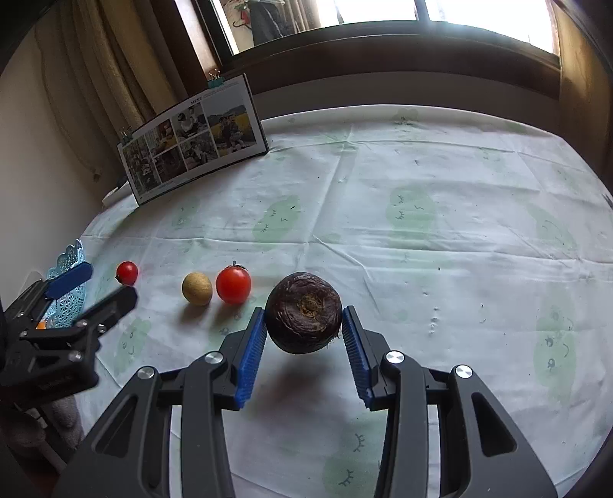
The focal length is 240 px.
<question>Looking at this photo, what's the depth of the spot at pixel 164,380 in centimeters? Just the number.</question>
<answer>6.7</answer>
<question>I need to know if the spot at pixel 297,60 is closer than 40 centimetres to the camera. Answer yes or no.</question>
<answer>no</answer>
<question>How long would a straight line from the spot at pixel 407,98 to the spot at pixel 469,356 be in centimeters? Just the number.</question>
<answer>65.2</answer>
